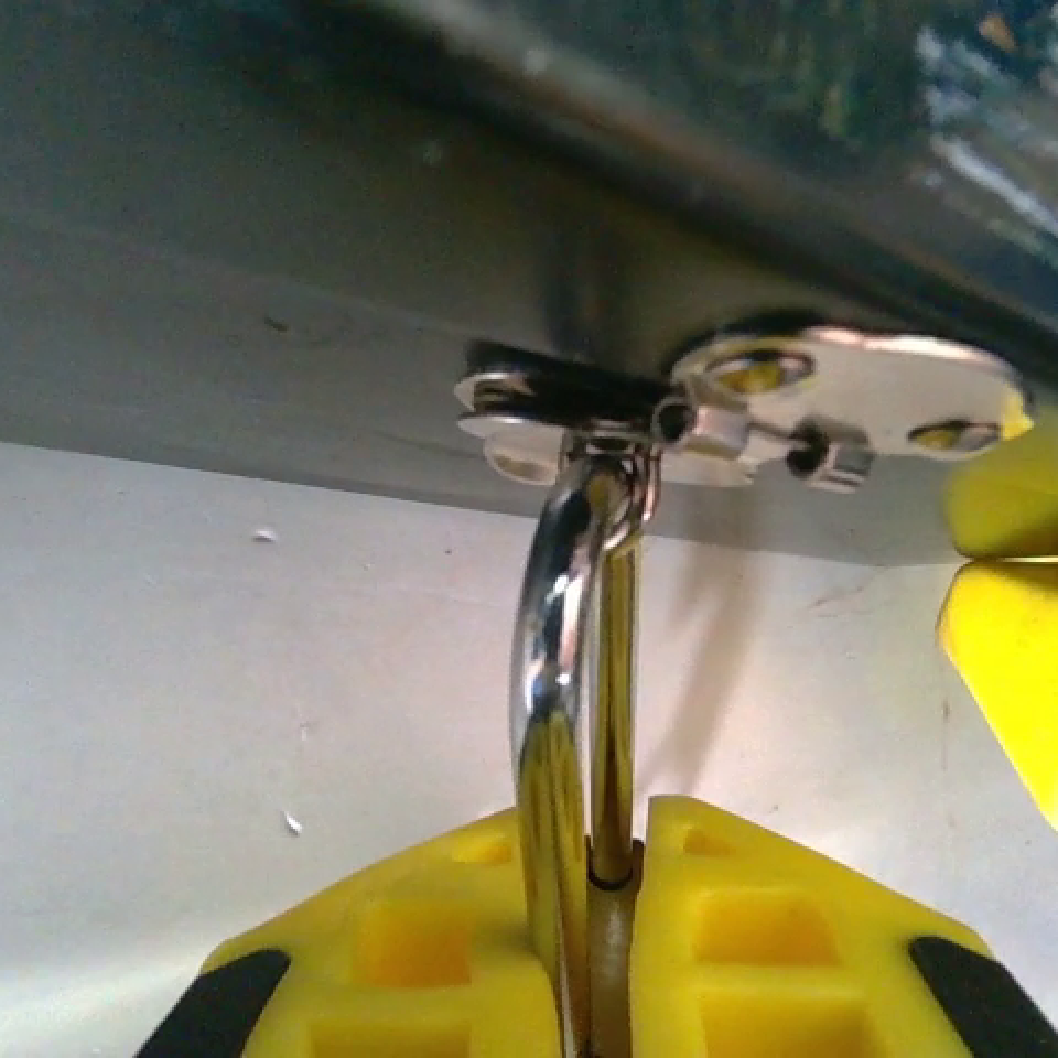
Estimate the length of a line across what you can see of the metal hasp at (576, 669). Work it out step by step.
True size ≈ 3.8 cm
Edges: (554, 991), (592, 455)
Size in the image = √((592 − 554)² + (991 − 455)²) = 537 px
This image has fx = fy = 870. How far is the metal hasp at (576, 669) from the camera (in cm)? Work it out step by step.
Distance = focal length × true size ÷ size in the image = 870 × 3.8 ÷ 537 = 6.2 cm
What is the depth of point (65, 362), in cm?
6.3
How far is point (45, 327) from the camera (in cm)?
5.7
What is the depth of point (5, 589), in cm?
9.4
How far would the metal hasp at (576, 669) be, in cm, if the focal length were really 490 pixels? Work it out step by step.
Distance = focal length × true size ÷ size in the image = 490 × 3.8 ÷ 537 = 3.5 cm
